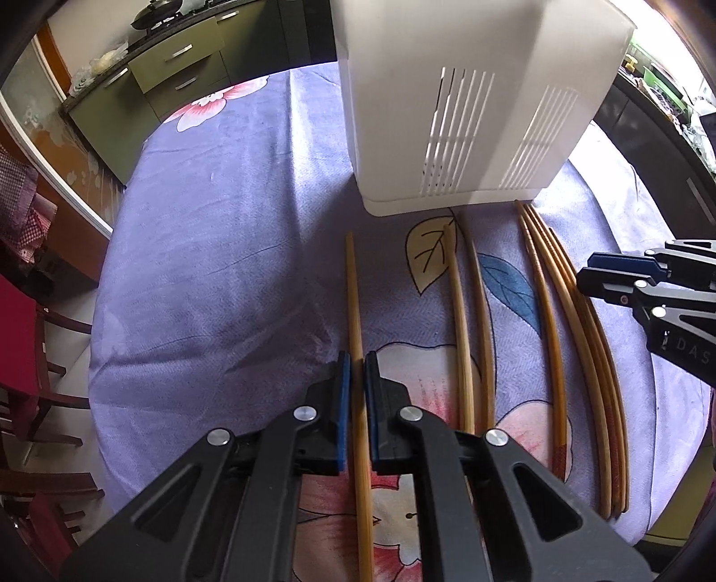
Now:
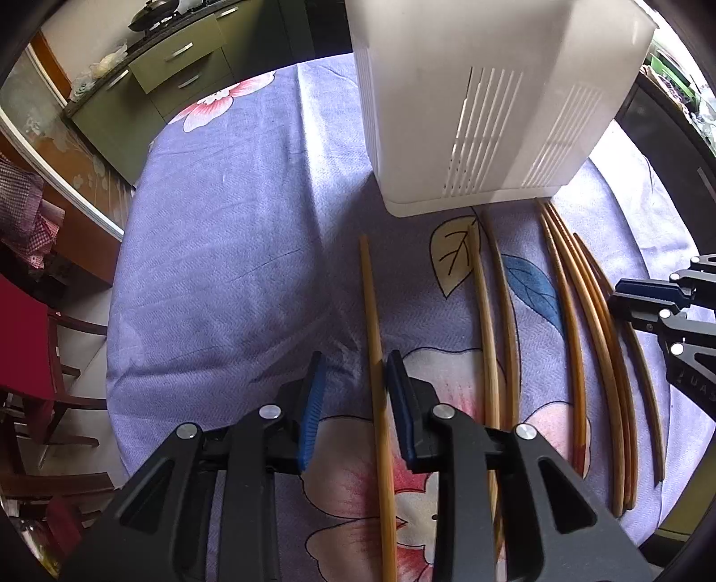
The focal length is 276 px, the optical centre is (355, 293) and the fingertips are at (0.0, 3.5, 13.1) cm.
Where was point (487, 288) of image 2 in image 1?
[463, 285]
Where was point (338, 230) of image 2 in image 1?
[317, 227]
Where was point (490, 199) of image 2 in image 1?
[468, 200]
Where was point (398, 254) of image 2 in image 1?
[374, 251]
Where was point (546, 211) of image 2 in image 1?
[526, 212]
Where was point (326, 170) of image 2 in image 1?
[309, 171]
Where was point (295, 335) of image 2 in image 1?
[271, 327]
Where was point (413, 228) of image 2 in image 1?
[390, 227]
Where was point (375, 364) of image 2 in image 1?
[356, 360]
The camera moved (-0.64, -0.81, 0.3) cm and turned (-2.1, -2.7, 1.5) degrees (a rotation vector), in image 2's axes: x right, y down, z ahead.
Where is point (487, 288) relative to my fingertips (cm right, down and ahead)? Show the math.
Same point in image 1: (463, 285)
Lens distortion: small
Corrected for the turn = (463, 285) rotated by (2.1, 2.7, -1.5) degrees = (478, 272)
Parallax in y = 272 − 288 = -16 px
Pixels from centre = 272 − 293 = -21 px
Depth = (focal length × move down − pixels from centre × move ahead) ÷ parallax = (276 × (-0.81) − (-21) × 0.3) ÷ (-16) = (-223.56 − (-6.3)) ÷ (-16) = -217.26 ÷ (-16) = 13.6 cm
Right of the camera ≈ 7.1 cm
Down from the camera ≈ -0.3 cm
From the fingertips = (right, down, depth) − fingertips = (7.1, -0.3, 13.6) − (0.0, 3.5, 13.1) = (7.1, -3.8, 0.5) cm
Would the fingertips close on that exact spot? no
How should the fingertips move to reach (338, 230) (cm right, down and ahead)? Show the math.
Same point in image 1: (317, 227)
Lens distortion: small
Corrected for the turn = (317, 227) rotated by (2.1, 2.7, -1.5) degrees = (328, 217)
Parallax in y = 217 − 230 = -13 px
Pixels from centre = 217 − 293 = -76 px
Depth = (focal length × move down − pixels from centre × move ahead) ÷ parallax = (276 × (-0.81) − (-76) × 0.3) ÷ (-13) = (-223.56 − (-22.8)) ÷ (-13) = -200.76 ÷ (-13) = 15.4 cm
Right of the camera = (x − centre x) × depth ÷ focal length = (338 − 355) × 15.4 ÷ 276 = -0.9 cm
Down from the camera = (y − centre y) × depth ÷ focal length = (230 − 293) × 15.4 ÷ 276 = -3.5 cm
From the fingertips = (right, down, depth) − fingertips = (-0.9, -3.5, 15.4) − (0.0, 3.5, 13.1) = (-0.9, -7.0, 2.3) cm
Would the fingertips close on that exact spot? no
